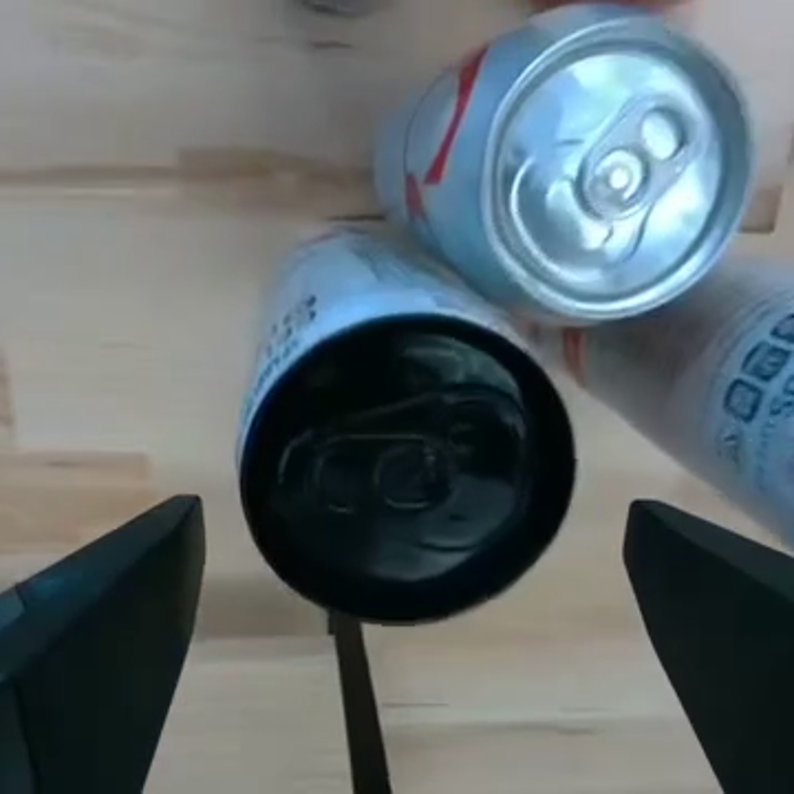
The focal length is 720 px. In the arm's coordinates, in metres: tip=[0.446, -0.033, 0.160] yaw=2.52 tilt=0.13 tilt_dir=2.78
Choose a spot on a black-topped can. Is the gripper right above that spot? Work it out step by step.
Black-topped can: at (411, 468)
Going straight down, the gripper lands at: (412, 514)
Error right in the image ~ 0.000 m
Error up in the image ~ 0.007 m
Image right, in the arm's axes = (cos(yaw), sin(yaw)) = (cos(2.52), sin(2.52)) = (-0.813, 0.582)
Image up, in the arm's axes = (-sin(yaw), cos(yaw)) = (-0.582, -0.813)
Move = error right * image right + error up * image up = 0.000 * (-0.813, 0.582) + 0.007 * (-0.582, -0.813) = (-0.004, -0.006) m
New position = tip + move = (0.446, -0.033) + (-0.004, -0.006) = (0.442, -0.039) m
Length of the move = sqrt((-0.004)**2 + (-0.006)**2) = 0.007 m
Lined up (within 0.02 m)? 0.007 < 0.02, so yes
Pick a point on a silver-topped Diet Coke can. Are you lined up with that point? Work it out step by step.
Silver-topped Diet Coke can: at (601, 166)
Going straight down, the gripper lands at: (412, 514)
Error right in the image ~ 0.041 m
Error up in the image ~ 0.053 m
Image right, in the arm's axes = (cos(yaw), sin(yaw)) = (cos(2.52), sin(2.52)) = (-0.813, 0.582)
Image up, in the arm's axes = (-sin(yaw), cos(yaw)) = (-0.582, -0.813)
Move = error right * image right + error up * image up = 0.041 * (-0.813, 0.582) + 0.053 * (-0.582, -0.813) = (-0.064, -0.019) m
New position = tip + move = (0.446, -0.033) + (-0.064, -0.019) = (0.382, -0.052) m
Length of the move = sqrt((-0.064)**2 + (-0.019)**2) = 0.067 m
Lined up (within 0.02 m)? 0.067 >= 0.02, so no
